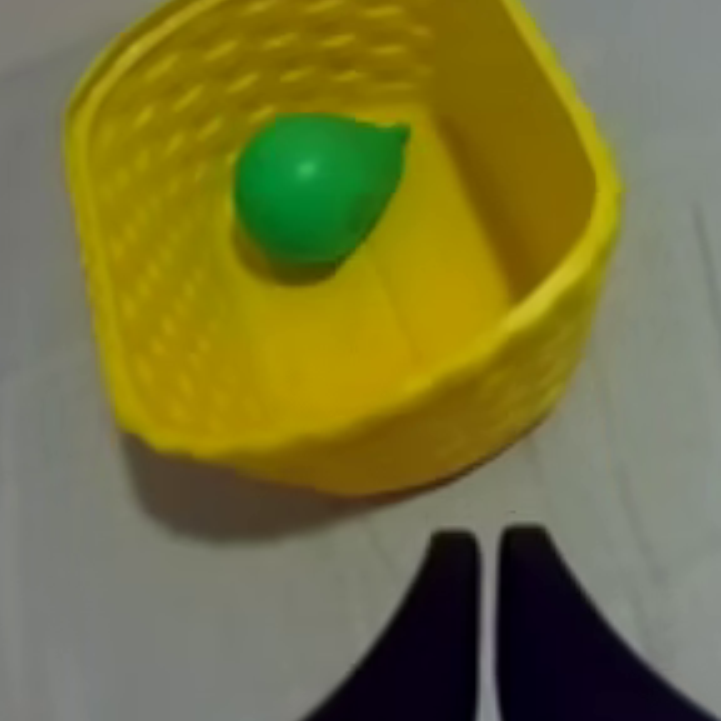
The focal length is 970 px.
(1) Let's figure out how wide the green toy pear is.
Solution: 7.2 cm
(2) In this picture, how far from the camera is the yellow woven plastic basket?
Solution: 30.5 cm
